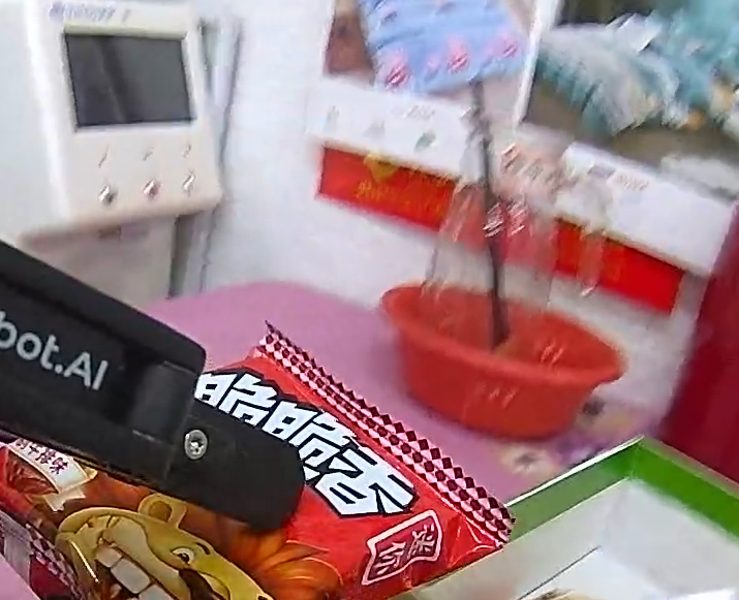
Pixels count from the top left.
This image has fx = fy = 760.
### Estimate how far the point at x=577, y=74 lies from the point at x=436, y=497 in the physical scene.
Approx. 526 mm

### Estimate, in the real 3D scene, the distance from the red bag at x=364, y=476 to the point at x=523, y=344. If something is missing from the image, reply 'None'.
Approx. 437 mm

